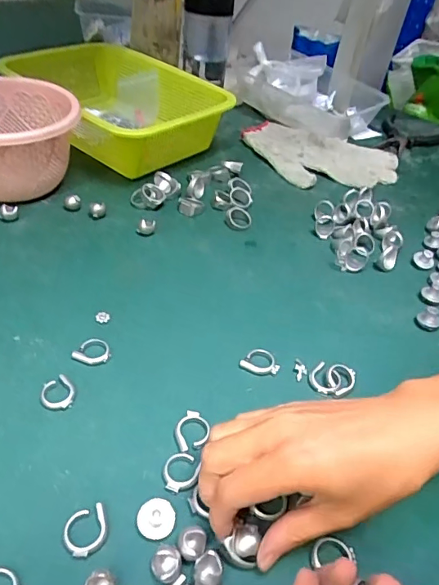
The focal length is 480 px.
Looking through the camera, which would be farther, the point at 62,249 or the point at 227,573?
the point at 62,249

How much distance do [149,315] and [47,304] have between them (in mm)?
85

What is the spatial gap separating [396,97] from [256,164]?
4.240ft

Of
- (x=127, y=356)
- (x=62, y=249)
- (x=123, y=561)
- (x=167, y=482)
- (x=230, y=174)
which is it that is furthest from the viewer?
(x=230, y=174)

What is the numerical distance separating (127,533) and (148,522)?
1.3cm

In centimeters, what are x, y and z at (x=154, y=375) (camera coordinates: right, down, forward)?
(-4.9, 6.2, 35.7)

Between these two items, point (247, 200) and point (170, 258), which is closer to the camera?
point (170, 258)

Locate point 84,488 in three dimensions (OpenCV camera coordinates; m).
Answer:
(-0.080, 0.116, 0.286)

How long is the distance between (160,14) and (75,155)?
1.207 ft

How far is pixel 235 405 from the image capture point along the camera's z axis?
13.53 inches

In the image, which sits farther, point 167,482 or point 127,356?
point 127,356

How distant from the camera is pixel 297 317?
417 mm

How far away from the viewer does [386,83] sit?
5.181ft

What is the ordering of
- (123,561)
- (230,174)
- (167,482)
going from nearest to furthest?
(123,561) < (167,482) < (230,174)

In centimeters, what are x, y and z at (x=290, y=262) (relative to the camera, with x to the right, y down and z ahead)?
(7.0, -3.0, 47.8)

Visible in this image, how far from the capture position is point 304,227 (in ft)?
1.725

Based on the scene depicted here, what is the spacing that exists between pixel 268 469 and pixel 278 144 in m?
0.524

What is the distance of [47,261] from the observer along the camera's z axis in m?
0.441

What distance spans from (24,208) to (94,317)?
0.600 ft

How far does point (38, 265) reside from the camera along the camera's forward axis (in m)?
0.436

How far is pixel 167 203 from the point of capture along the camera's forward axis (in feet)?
1.762

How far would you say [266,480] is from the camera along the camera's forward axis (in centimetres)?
23.5

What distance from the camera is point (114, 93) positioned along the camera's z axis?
72.1 cm
